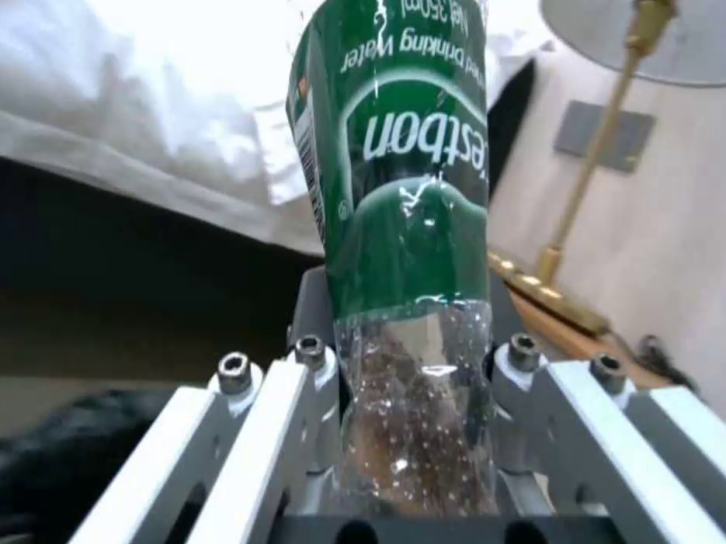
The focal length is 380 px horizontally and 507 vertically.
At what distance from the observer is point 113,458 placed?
0.157 metres

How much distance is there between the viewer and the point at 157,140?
1.645 ft

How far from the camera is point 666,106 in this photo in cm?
76.7

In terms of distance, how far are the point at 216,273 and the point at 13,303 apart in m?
0.273

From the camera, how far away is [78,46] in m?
0.429

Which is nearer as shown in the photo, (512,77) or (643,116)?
(643,116)

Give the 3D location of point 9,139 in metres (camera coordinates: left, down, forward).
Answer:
(0.394, -0.111, 0.423)

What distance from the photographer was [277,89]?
1.834 feet

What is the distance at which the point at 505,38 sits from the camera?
37.75 inches

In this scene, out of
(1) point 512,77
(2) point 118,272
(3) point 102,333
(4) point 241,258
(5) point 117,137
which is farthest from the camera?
(1) point 512,77

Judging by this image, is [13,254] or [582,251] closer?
[13,254]

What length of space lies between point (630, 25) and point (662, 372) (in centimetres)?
43.9

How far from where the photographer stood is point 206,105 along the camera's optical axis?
522mm

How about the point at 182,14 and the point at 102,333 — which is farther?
the point at 102,333

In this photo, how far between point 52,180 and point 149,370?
1.308 ft

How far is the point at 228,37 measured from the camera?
1.775 ft

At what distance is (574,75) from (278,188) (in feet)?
2.513

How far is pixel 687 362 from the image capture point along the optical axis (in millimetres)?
668

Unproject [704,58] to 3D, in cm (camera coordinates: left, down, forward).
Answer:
(-54.1, -25.4, 60.4)

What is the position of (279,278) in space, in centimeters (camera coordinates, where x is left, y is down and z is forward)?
(15.5, 0.9, 71.3)

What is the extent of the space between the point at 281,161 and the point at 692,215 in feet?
2.439

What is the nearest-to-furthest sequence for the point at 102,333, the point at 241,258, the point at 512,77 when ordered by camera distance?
1. the point at 241,258
2. the point at 102,333
3. the point at 512,77

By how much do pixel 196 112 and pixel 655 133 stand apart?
865 millimetres
